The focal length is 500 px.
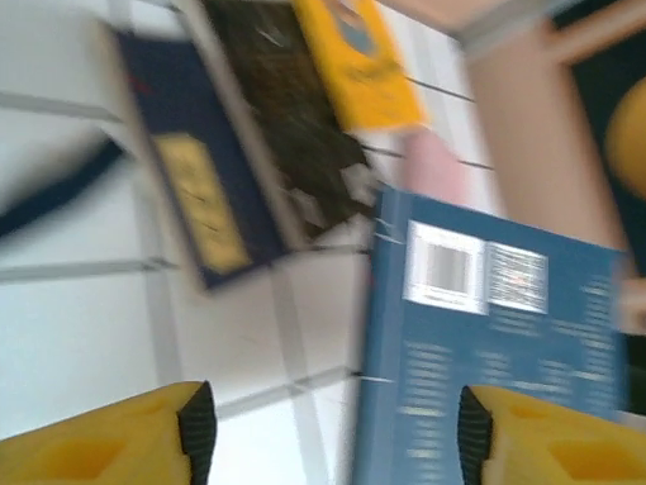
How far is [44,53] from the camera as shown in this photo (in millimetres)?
299

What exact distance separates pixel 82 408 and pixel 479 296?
216 mm

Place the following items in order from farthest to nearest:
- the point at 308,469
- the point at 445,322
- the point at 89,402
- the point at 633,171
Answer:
1. the point at 633,171
2. the point at 308,469
3. the point at 89,402
4. the point at 445,322

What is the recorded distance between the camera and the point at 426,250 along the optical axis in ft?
0.61

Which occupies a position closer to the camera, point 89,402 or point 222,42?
point 89,402

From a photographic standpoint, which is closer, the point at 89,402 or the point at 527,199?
the point at 89,402

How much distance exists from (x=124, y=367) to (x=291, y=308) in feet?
0.44

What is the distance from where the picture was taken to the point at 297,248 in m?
0.39

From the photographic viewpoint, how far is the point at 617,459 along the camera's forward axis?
0.229 ft

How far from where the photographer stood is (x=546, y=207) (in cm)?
69.6

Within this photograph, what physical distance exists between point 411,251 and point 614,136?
590 millimetres

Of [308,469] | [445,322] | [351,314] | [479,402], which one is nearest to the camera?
[479,402]

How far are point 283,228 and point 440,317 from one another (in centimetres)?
21.6

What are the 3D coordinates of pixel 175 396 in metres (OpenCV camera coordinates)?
(-0.024, 0.025, 0.084)

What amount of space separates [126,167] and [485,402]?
0.29 meters

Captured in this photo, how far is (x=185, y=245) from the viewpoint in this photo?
33.0 cm

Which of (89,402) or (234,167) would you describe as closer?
(89,402)

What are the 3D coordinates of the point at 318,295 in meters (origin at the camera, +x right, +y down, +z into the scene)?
(-0.004, 0.043, 0.410)

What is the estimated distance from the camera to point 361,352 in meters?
0.17

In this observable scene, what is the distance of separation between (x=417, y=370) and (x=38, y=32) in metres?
0.29

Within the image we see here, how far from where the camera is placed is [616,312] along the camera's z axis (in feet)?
0.73

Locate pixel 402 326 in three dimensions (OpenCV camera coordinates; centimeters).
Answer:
(2.8, 2.9, 17.8)

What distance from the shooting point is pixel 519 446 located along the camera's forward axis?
2.70 inches
